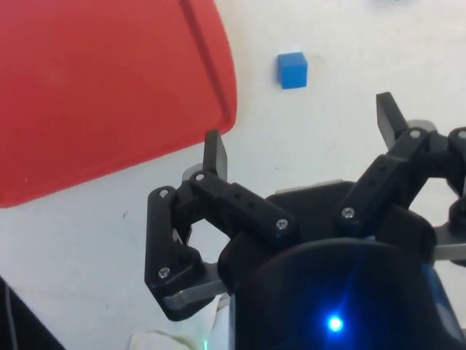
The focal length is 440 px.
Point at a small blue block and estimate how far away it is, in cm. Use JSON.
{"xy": [292, 74], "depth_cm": 49.6}
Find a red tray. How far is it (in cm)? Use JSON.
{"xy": [113, 84], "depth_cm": 51.4}
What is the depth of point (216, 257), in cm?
71.1
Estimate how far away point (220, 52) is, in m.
0.473
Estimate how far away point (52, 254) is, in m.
0.680
